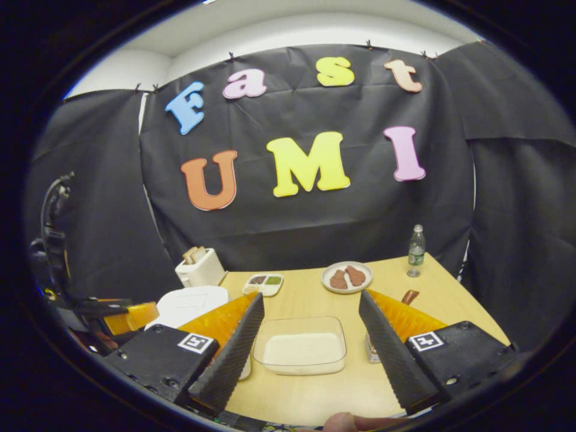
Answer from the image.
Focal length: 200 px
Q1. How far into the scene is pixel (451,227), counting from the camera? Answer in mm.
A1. 780mm

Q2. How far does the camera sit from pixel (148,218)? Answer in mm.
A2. 825mm

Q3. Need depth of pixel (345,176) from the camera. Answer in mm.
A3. 850mm

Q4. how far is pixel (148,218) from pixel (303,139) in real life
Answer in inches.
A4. 35.9in

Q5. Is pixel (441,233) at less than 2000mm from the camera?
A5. yep

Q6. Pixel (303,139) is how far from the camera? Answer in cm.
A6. 84.8cm

